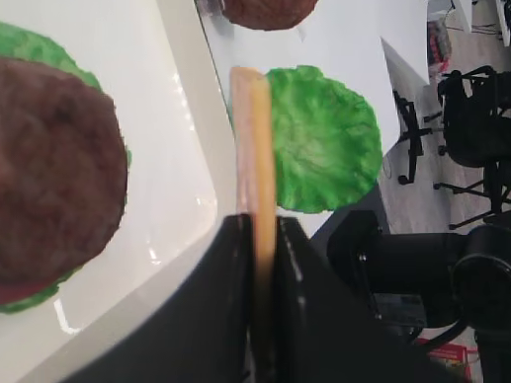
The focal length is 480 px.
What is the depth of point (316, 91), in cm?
34.5
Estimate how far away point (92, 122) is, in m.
0.210
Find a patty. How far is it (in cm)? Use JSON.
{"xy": [33, 153], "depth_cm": 18.5}
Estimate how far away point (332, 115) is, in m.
0.346
